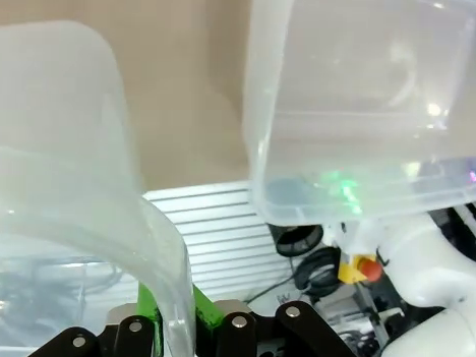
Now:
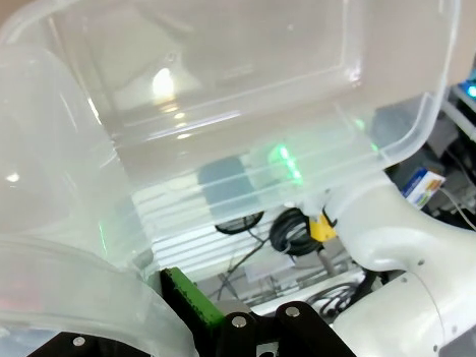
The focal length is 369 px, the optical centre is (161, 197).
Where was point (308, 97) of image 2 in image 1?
[407, 135]
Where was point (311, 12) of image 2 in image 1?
[432, 64]
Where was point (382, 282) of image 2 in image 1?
[418, 319]
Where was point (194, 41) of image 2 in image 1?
[353, 57]
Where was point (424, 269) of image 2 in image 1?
[465, 305]
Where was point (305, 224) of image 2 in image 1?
[333, 265]
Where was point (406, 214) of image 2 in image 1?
[451, 257]
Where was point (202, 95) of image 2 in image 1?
[340, 107]
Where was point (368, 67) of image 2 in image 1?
[452, 122]
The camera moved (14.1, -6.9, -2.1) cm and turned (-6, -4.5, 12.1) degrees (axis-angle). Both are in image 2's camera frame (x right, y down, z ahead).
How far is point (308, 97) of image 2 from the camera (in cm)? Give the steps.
Match in image 1: (407, 135)
Lens distortion: too large to triangulate
Estimated depth ≈ 35.1 cm
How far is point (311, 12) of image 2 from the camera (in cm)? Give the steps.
Match in image 1: (432, 64)
Lens distortion: too large to triangulate
Estimated depth ≈ 28.4 cm
